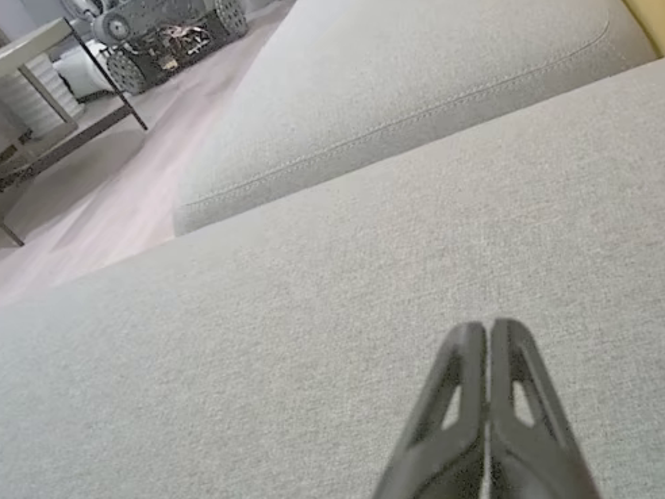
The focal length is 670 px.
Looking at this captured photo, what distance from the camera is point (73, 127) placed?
3.432 metres

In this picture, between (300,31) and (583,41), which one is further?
(300,31)

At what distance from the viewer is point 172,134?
8.312 feet

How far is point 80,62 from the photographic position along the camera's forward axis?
371.5 cm

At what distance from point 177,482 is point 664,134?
297mm

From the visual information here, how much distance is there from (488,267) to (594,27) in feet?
1.413

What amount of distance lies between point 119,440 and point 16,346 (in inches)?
9.00

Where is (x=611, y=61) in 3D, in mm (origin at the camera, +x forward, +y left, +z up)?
(613, -266, 184)

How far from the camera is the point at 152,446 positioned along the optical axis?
0.345 m

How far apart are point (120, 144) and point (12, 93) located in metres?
1.070

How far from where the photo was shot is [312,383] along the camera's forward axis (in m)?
0.316

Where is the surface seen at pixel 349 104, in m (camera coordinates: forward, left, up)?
(0.724, -0.020, 0.152)

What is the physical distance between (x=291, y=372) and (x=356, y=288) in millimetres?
58

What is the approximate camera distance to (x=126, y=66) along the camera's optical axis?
3.497 meters

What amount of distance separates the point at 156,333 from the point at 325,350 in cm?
15.0

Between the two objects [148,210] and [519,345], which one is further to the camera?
[148,210]

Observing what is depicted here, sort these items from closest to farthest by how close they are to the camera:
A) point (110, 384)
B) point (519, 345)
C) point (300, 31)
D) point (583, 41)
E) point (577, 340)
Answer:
1. point (519, 345)
2. point (577, 340)
3. point (110, 384)
4. point (583, 41)
5. point (300, 31)

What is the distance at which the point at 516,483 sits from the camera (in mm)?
71

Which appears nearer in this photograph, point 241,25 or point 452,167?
point 452,167

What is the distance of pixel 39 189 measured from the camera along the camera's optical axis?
9.168ft

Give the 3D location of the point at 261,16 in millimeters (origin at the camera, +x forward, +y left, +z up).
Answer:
(3685, 347, 1203)

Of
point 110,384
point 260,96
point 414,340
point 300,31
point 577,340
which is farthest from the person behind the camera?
point 300,31

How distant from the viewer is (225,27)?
3450 millimetres
